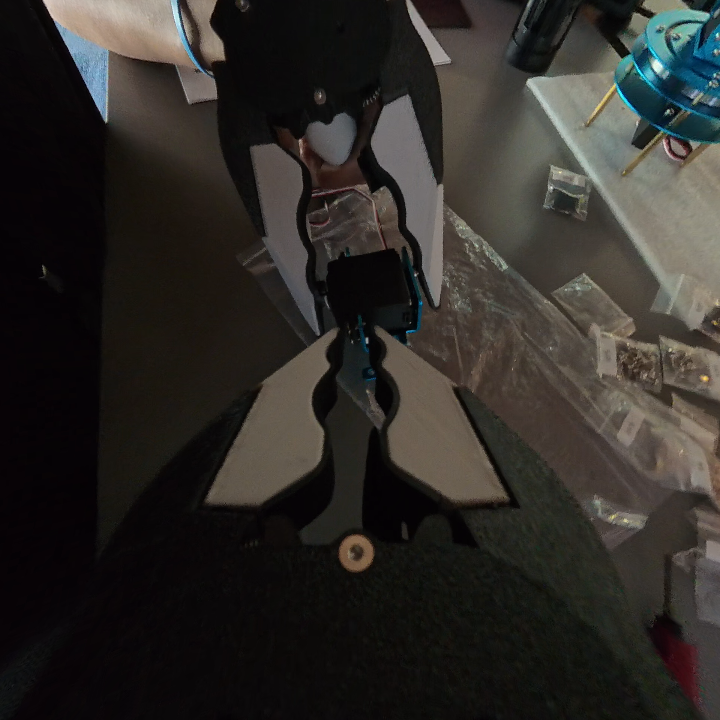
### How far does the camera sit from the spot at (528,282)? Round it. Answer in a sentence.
Along the camera's viewing axis, the spot at (528,282) is 25 cm out.

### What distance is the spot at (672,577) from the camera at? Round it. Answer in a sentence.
From the lens, the spot at (672,577) is about 18 cm away.

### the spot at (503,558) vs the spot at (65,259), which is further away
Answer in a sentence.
Of the spot at (503,558) and the spot at (65,259), the one farther from the camera is the spot at (65,259).

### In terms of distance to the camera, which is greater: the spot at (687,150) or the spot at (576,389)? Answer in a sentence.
Of the spot at (687,150) and the spot at (576,389), the one farther from the camera is the spot at (687,150).

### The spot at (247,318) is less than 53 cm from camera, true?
yes

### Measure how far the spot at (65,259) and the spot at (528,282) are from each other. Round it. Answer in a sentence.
The spot at (528,282) lies at a distance from the spot at (65,259) of about 33 cm.

